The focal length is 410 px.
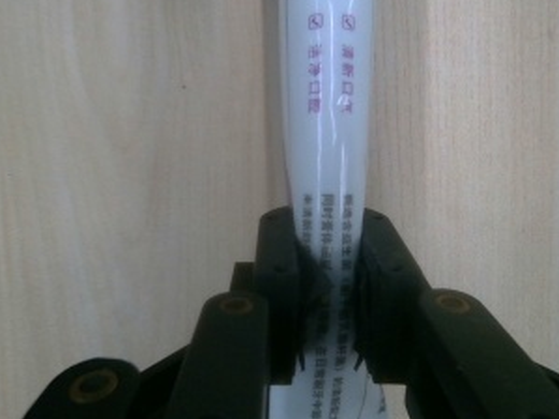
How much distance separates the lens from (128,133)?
131 millimetres

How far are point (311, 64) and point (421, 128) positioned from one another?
5.9 cm

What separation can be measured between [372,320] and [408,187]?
6.0cm

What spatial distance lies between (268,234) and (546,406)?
5.4 cm

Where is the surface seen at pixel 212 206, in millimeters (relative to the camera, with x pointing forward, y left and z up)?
(131, 21, 1)

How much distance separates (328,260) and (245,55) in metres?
0.074

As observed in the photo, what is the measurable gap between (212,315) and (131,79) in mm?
93

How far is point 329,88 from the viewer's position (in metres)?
0.075

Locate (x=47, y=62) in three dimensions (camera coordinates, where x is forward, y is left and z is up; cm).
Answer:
(13.1, 7.5, 4.7)

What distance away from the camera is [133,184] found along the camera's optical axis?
0.133 meters

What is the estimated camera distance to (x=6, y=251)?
0.460ft

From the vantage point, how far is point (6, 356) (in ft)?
0.474

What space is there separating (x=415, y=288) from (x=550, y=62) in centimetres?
8.9

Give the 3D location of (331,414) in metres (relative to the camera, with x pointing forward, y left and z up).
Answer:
(0.089, -0.012, -0.045)

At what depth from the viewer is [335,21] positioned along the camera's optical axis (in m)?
0.073

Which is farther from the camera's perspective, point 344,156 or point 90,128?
point 90,128

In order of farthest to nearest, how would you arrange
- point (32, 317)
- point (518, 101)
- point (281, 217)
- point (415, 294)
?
point (32, 317), point (518, 101), point (281, 217), point (415, 294)

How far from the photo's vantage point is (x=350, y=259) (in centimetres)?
8.3

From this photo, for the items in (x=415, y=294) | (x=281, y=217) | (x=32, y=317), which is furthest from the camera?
(x=32, y=317)

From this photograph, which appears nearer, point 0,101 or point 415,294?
point 415,294

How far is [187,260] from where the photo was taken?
133 mm

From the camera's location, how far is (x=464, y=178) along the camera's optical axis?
0.121 metres

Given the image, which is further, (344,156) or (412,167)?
(412,167)
